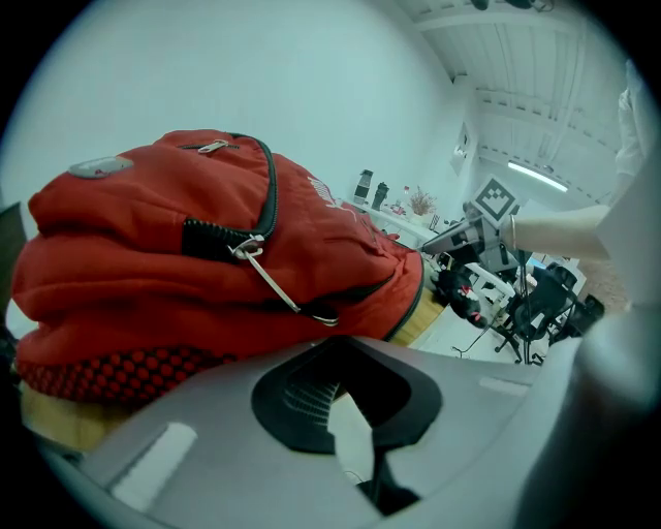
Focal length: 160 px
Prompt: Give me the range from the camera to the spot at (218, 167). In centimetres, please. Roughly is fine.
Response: Approximately 7 centimetres.

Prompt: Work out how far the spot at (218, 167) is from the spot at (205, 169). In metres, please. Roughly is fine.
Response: ~0.01 metres

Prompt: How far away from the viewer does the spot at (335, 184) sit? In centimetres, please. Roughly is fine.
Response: That's 103 centimetres.

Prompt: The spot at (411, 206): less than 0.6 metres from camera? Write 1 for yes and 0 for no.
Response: 0

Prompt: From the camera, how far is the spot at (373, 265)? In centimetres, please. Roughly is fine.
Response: I'd say 15 centimetres.

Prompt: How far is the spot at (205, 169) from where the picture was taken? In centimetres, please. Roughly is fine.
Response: 6 centimetres or so.

